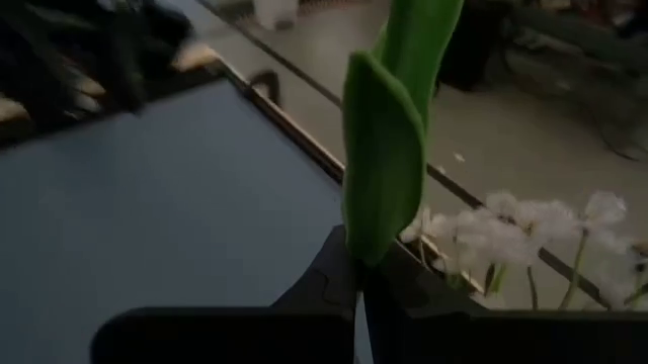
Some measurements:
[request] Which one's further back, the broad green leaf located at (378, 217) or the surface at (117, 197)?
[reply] the surface at (117, 197)
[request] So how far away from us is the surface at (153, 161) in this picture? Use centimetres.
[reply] 60.3 cm
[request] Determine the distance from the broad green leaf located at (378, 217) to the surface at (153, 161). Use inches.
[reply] 24.5 in
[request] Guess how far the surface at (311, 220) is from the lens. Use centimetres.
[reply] 54.1 cm
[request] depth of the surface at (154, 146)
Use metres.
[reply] 0.629 m
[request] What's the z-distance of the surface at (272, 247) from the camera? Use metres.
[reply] 0.503 m
